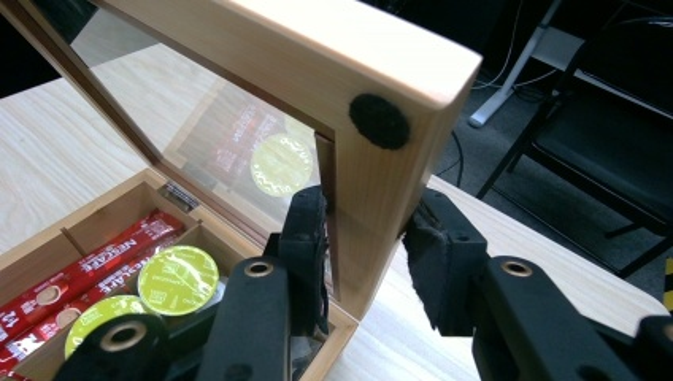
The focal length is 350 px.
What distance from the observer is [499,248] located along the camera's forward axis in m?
0.403

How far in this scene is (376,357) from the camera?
0.304m

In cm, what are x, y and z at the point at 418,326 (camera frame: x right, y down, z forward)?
(7.8, 13.0, 32.8)

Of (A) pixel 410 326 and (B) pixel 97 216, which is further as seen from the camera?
(A) pixel 410 326

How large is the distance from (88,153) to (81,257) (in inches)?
6.96

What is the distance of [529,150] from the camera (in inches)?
38.07

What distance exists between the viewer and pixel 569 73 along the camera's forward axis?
83.9 cm

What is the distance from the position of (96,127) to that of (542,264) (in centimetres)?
56.8

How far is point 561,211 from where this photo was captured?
136.5 cm

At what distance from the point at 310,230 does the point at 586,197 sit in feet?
5.678

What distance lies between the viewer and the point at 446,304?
0.079m

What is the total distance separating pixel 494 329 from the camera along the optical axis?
0.069 metres

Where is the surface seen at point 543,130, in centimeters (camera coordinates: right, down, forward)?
(58.4, -16.6, 96.5)

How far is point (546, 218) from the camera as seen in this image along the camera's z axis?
1332mm

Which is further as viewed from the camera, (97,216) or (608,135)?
(608,135)

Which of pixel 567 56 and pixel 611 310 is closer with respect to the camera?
pixel 611 310

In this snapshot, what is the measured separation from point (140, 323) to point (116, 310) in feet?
0.685

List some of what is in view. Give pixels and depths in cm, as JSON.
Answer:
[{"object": "round black bumper", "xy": [380, 121], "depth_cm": 6.2}]
